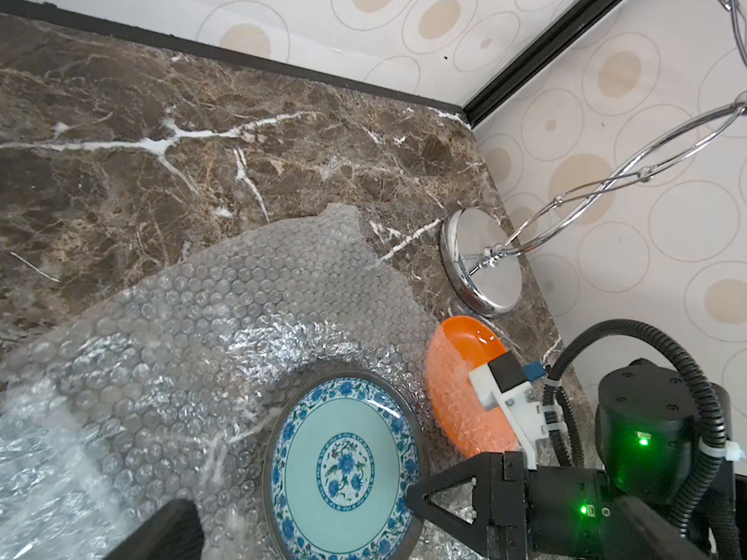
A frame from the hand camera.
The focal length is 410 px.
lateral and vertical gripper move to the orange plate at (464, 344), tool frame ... 7.1 centimetres to the right, 16.9 centimetres down
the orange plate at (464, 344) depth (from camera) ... 45.6 centimetres
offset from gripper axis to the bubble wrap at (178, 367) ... 15.1 centimetres to the left, 8.4 centimetres down
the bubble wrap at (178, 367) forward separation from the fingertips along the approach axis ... 16.7 centimetres
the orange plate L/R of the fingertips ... right
